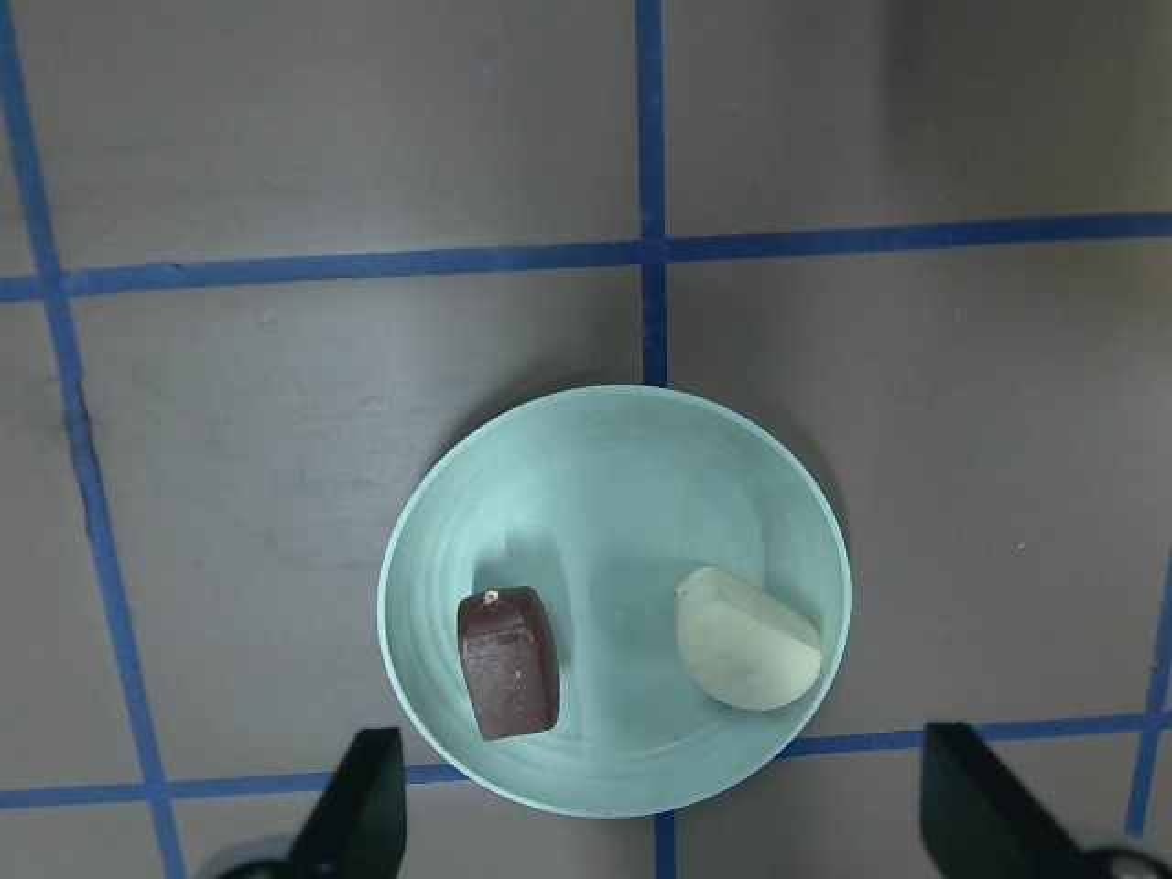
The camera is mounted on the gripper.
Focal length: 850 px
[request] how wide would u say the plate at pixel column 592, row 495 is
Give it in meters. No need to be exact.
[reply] 0.20 m
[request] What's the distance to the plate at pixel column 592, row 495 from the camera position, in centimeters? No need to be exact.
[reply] 36 cm
